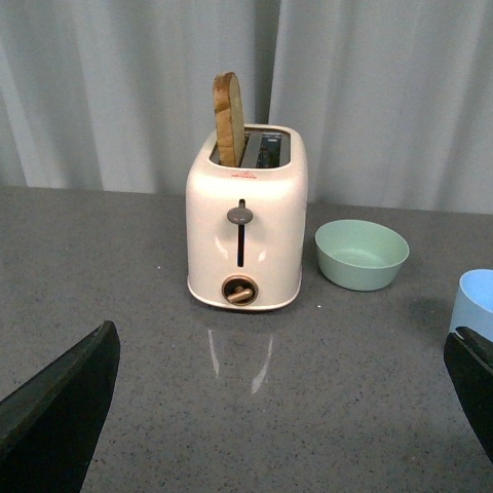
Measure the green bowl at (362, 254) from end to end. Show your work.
Real span ≈ 11.6 cm
Endpoints: (317, 255), (408, 255)
Span in the image = 408 - 317 = 91 px
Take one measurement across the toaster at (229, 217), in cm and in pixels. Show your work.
Real span ≈ 12.2 cm
Endpoints: (186, 217), (305, 217)
Span in the image = 305 - 186 = 119 px
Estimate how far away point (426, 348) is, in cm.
43.4
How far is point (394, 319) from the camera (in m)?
0.47
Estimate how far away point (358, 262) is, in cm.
57.2
